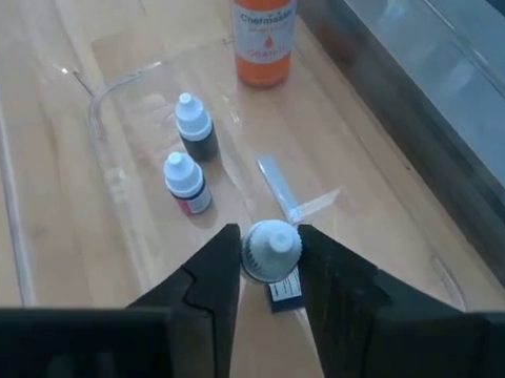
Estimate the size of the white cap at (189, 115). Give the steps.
Actual size ≈ 2.4 cm
Edge pixels: (180, 95), (201, 139)
Apparent size = √((201 - 180)² + (139 - 95)²) = 49 px
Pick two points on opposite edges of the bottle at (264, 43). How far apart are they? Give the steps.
Actual size ≈ 3.1 cm
Edge pixels: (234, 43), (291, 43)
Apparent size = 291 - 234 = 57 px
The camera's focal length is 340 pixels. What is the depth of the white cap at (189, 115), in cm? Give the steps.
Depth = focal length · actual size / apparent size = 340 · 2.4 / 49 = 16.7 cm
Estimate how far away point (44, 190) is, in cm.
19.5
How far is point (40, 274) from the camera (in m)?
0.177
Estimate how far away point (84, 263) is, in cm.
17.7
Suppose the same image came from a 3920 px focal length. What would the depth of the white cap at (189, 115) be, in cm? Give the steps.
Depth = focal length · actual size / apparent size = 3920 · 2.4 / 49 = 192.0 cm
